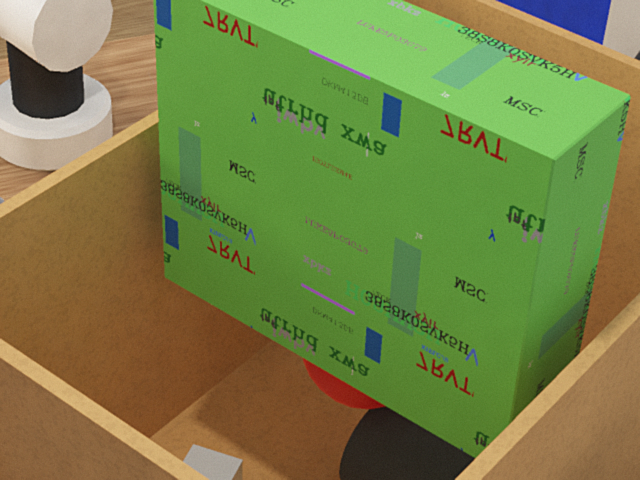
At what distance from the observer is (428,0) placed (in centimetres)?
85.1

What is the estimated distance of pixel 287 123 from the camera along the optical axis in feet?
2.079

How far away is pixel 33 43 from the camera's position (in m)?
0.971

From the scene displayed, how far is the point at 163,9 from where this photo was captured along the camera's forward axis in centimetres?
65.1

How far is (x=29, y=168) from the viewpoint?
104.5 centimetres

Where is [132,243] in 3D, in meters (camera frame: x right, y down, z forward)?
(-0.097, 0.002, 0.749)

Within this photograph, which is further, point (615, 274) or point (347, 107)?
point (615, 274)

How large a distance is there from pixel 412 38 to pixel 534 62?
0.052m

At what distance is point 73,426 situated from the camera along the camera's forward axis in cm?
57.7

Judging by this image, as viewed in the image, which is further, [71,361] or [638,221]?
[638,221]

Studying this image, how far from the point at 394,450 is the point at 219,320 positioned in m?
0.149

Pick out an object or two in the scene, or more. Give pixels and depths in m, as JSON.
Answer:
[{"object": "box", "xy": [386, 197], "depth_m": 0.616}]

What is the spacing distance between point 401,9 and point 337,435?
31.4 cm

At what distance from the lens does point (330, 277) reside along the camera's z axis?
0.666m

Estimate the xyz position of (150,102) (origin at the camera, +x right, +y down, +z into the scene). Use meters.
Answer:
(-0.131, -0.106, 1.122)

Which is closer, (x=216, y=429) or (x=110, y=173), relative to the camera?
(x=110, y=173)

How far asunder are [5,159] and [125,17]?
1741 mm

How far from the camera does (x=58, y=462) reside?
1.972 ft
